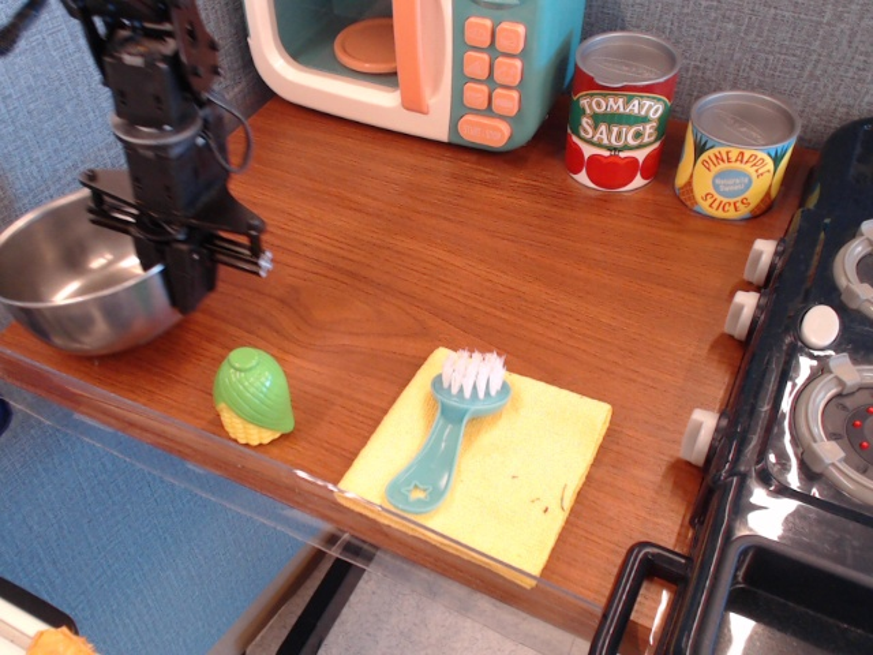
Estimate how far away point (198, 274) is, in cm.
42.6
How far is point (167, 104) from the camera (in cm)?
36.7
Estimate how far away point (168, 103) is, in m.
0.366
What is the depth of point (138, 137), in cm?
37.3
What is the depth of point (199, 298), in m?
0.442
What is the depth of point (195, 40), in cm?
36.5
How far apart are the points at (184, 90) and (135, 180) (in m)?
0.054
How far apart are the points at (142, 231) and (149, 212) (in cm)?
1.7
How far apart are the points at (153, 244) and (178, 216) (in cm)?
2.9
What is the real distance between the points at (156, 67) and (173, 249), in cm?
9.6
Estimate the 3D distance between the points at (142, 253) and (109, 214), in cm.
2.8
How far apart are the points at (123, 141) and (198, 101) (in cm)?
3.8
